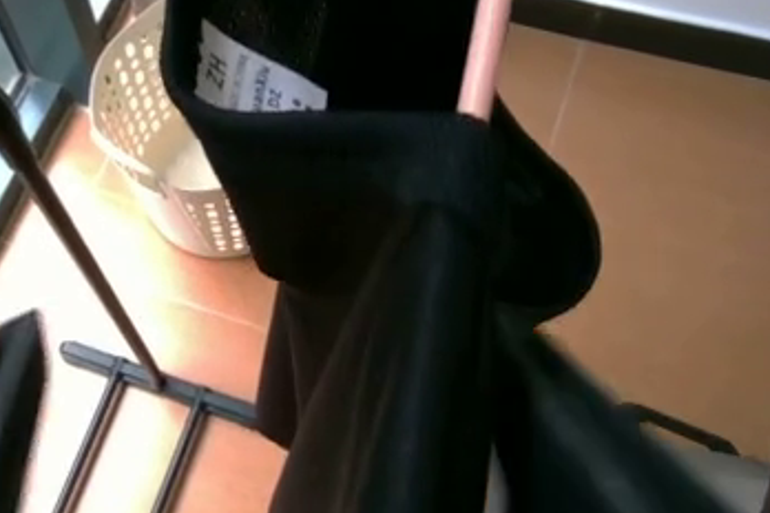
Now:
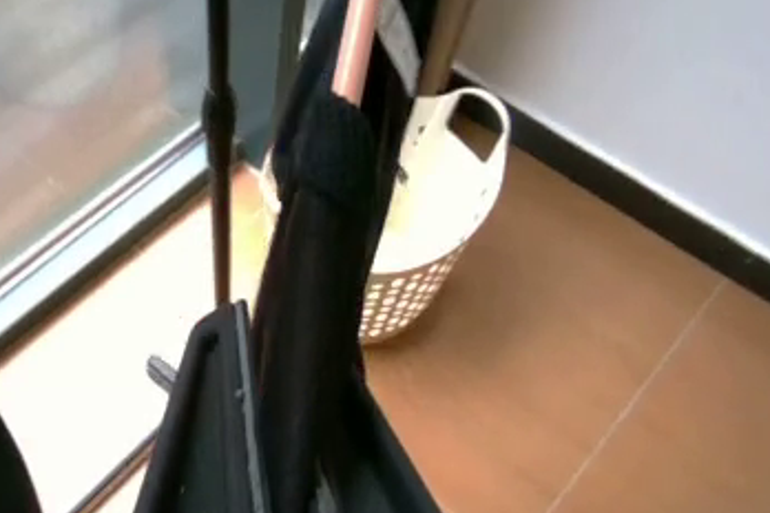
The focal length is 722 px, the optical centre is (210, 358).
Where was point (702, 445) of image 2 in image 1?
[616, 216]
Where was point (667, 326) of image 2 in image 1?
[548, 111]
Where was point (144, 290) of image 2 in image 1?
[34, 272]
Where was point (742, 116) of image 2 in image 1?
out of view
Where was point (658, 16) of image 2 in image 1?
out of view
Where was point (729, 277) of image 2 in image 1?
[590, 39]
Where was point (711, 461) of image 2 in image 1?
[628, 228]
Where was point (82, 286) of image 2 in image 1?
out of view
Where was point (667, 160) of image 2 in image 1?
out of view
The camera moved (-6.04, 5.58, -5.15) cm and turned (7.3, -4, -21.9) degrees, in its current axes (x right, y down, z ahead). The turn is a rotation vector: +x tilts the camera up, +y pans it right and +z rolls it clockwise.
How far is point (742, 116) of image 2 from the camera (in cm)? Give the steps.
Match in image 1: out of view, so can't triangulate
Estimated depth ≈ 136.9 cm
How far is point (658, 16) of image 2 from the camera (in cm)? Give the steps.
Match in image 1: out of view, so can't triangulate
Estimated depth ≈ 138.4 cm
